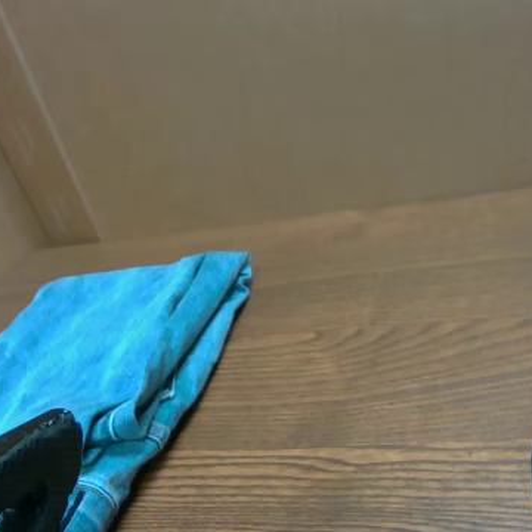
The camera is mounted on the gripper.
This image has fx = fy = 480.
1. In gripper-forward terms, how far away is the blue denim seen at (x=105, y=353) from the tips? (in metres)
0.238 metres.
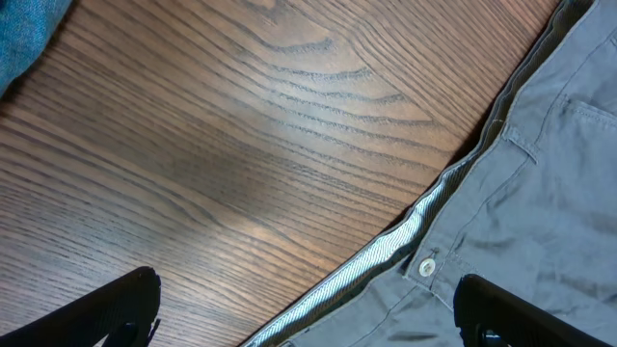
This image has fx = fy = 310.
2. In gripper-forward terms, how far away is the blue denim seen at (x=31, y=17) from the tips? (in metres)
0.075 metres.
